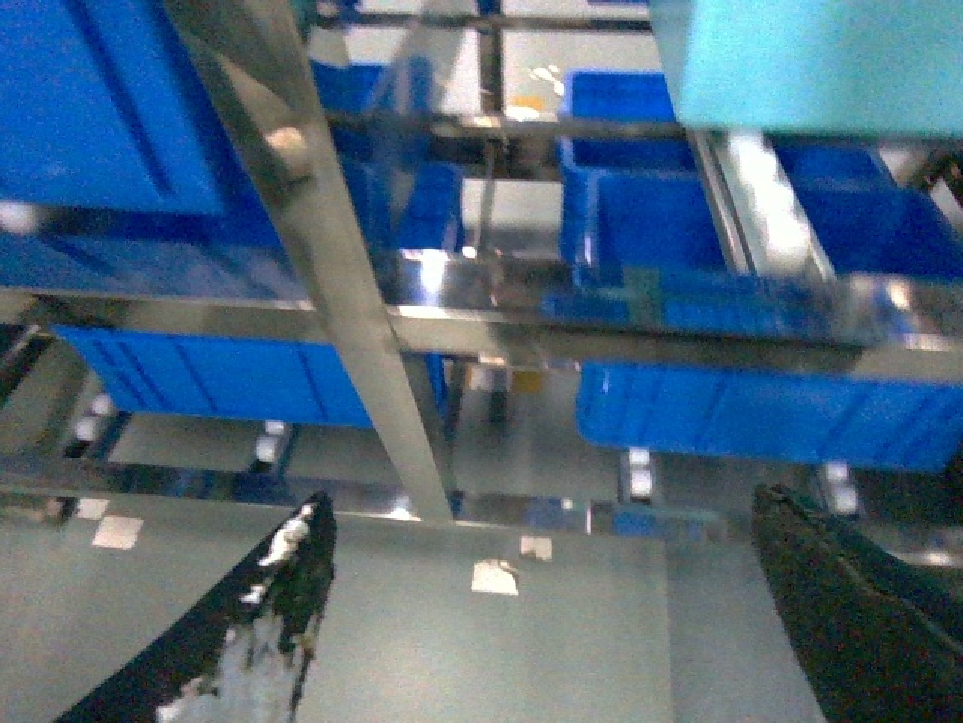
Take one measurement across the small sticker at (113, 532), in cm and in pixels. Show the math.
Physical size ≈ 6.6 cm
Edge pixels: (96, 530), (137, 535)
Size in the image = √((137 − 96)² + (535 − 530)²) = 41 px
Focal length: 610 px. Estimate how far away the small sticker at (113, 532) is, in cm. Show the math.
Depth = focal length × physical size ÷ size in the image = 610 × 6.6 ÷ 41 = 98.2 cm
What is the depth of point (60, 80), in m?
0.27
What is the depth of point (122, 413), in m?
0.83
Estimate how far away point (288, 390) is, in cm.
70.4
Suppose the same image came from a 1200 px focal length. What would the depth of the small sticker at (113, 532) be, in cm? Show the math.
Depth = focal length × physical size ÷ size in the image = 1200 × 6.6 ÷ 41 = 193.2 cm
